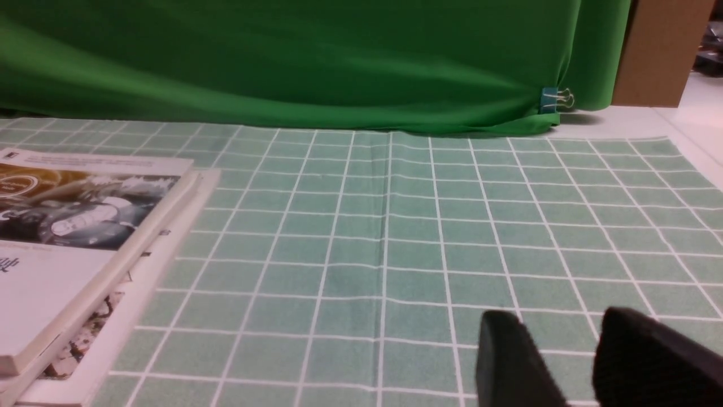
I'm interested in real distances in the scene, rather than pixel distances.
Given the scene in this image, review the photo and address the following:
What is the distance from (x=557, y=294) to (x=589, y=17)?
373 millimetres

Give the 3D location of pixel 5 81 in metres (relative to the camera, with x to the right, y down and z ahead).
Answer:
(-0.434, -0.155, 0.607)

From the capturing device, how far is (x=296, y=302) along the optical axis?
14.41 inches

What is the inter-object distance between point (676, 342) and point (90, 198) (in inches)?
16.64

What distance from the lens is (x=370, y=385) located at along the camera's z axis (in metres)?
0.309

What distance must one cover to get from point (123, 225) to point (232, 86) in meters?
0.295

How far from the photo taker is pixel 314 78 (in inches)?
24.38

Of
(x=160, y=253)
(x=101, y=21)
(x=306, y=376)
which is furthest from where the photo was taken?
(x=101, y=21)

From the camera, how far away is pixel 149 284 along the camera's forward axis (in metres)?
0.375

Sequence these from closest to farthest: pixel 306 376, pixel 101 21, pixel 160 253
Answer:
1. pixel 306 376
2. pixel 160 253
3. pixel 101 21

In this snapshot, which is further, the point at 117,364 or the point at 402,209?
the point at 402,209

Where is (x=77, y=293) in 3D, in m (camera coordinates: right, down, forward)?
(-0.181, 0.050, 0.316)

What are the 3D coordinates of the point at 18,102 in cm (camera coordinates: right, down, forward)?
(-42.8, -13.4, 62.0)

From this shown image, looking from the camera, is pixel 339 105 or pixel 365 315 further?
pixel 339 105

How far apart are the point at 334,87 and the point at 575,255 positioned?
34.7 cm

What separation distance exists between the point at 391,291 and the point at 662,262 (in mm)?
227

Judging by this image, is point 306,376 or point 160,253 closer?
point 306,376

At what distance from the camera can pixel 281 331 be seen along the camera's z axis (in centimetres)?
34.2

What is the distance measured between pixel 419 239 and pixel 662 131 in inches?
15.79

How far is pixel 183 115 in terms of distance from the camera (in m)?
0.624

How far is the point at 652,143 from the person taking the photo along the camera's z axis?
61.2cm

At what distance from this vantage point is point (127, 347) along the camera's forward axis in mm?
326

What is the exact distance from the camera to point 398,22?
58.1 cm
